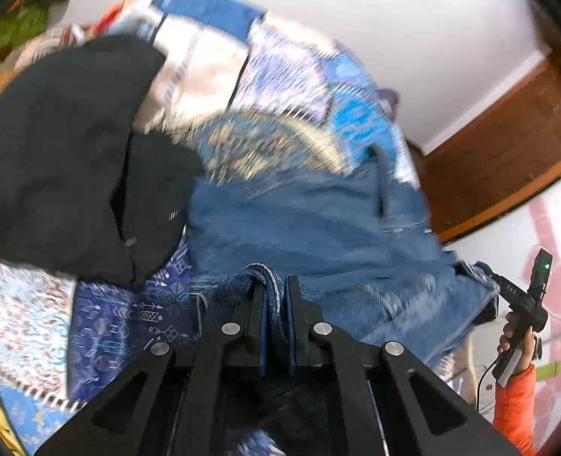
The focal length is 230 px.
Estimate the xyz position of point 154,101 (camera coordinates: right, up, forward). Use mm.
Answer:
(-178, 178, 254)

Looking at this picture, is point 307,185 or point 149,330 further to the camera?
point 307,185

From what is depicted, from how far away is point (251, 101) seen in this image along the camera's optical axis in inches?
13.05

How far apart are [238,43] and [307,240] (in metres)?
0.370

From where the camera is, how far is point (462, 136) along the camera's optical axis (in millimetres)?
1446

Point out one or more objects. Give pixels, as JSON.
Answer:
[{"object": "orange sleeve", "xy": [515, 408]}]

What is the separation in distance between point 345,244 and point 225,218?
116 millimetres

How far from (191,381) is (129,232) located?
0.150 meters

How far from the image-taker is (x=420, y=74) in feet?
3.612

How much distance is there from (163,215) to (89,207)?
0.065m

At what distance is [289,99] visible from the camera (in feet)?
1.107

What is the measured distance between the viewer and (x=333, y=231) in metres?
0.216

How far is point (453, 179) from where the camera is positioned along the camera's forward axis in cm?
155.6

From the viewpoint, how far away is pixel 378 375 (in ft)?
0.200

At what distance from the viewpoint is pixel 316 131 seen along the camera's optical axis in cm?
28.1

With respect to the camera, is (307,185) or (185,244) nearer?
(185,244)

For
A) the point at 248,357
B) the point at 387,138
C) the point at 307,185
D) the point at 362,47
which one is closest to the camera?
the point at 248,357

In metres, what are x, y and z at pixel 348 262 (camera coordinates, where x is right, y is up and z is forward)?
(0.065, -0.033, 0.210)
